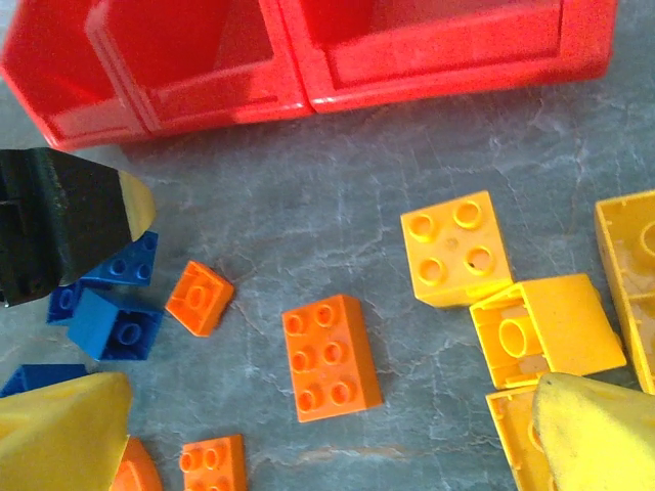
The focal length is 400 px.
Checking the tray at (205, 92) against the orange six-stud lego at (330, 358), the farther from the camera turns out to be the tray.
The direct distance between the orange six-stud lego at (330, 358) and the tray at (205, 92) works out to 15.7 centimeters.
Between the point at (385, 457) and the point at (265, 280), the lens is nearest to the point at (385, 457).
